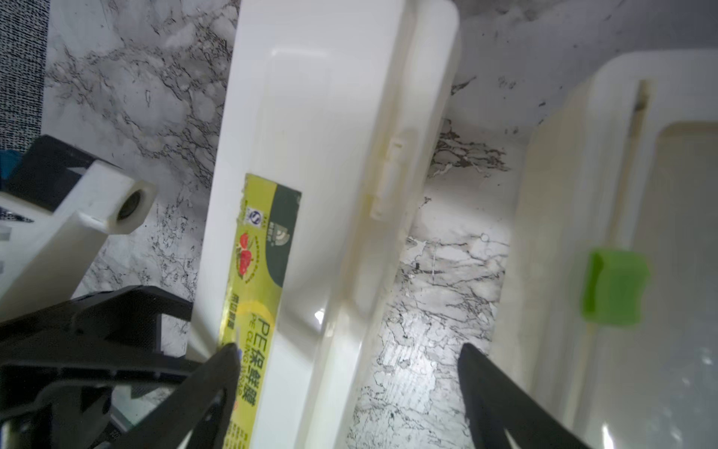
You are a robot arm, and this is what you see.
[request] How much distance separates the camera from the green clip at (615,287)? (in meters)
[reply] About 0.078 m.
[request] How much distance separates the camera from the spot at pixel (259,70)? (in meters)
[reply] About 0.107 m.
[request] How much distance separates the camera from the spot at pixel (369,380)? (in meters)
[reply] About 0.193 m.
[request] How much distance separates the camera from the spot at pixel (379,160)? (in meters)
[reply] About 0.094 m.
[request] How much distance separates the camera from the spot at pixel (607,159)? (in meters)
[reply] About 0.081 m.
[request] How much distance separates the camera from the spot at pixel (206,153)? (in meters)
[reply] About 0.242 m.
